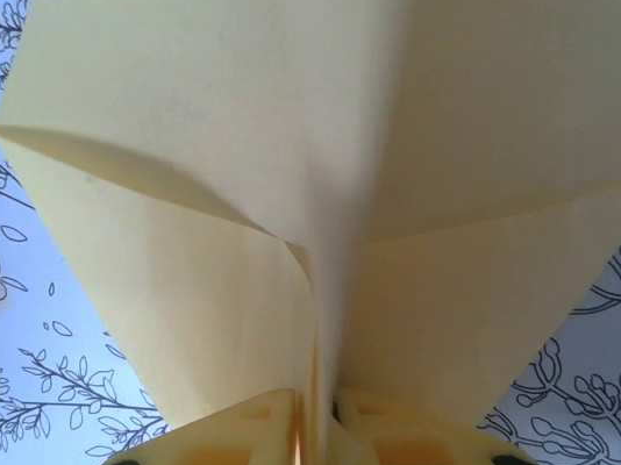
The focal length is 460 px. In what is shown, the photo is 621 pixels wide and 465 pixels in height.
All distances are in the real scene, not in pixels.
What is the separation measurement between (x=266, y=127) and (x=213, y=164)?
0.012m

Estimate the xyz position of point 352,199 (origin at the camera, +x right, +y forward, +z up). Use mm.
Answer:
(7, 80, 6)

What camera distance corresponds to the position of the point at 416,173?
78mm

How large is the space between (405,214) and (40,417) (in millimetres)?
102

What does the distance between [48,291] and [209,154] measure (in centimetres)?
5.2

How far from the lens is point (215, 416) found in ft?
0.247

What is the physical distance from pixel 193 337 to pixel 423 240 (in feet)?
0.162

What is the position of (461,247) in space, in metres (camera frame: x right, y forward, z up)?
(0.026, 0.079, -0.003)

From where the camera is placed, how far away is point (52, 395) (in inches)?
4.28

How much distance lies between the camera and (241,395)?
0.093 m

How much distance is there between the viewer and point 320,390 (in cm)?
8.4

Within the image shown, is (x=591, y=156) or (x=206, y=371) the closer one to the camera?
(x=591, y=156)

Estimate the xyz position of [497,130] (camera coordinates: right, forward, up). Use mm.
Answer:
(30, 74, 17)

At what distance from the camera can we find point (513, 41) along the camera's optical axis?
70 mm

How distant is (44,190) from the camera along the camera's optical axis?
0.092 metres

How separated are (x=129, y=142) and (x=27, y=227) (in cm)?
3.5

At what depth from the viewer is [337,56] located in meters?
0.075

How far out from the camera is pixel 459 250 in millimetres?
79
